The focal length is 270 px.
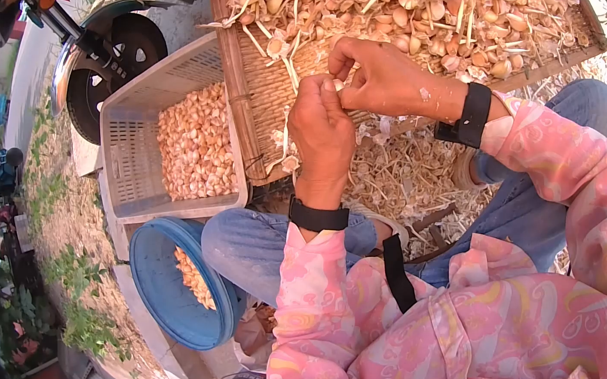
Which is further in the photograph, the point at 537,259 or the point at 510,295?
the point at 537,259

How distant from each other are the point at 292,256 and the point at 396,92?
0.19m

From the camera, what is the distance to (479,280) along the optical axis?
257 millimetres

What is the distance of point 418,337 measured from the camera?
0.660 ft

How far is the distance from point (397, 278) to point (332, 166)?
200mm

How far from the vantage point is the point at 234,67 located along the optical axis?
0.36 metres

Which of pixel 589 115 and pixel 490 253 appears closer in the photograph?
pixel 589 115

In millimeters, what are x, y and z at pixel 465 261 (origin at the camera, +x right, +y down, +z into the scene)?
(190, 91, 267)

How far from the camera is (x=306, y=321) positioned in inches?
10.57

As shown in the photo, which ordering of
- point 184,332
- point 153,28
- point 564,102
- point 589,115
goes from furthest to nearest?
point 153,28 → point 184,332 → point 564,102 → point 589,115

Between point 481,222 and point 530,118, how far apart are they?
0.19 metres

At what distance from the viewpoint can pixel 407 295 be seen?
0.31 meters

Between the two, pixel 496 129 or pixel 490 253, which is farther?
pixel 490 253

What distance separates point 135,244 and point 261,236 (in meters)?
0.41

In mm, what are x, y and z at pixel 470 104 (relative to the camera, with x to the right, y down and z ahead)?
(140, -73, 184)

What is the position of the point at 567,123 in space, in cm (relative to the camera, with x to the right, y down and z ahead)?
(23.1, -5.7, 14.0)

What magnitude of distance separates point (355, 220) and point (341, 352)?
334 mm

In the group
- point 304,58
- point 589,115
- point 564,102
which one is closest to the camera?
point 589,115

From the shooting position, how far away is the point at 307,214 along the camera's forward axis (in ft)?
0.88

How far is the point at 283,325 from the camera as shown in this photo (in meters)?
0.28

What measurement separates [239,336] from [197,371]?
84.8 centimetres

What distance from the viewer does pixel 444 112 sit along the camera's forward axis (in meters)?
0.20

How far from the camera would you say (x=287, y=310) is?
27.3 cm
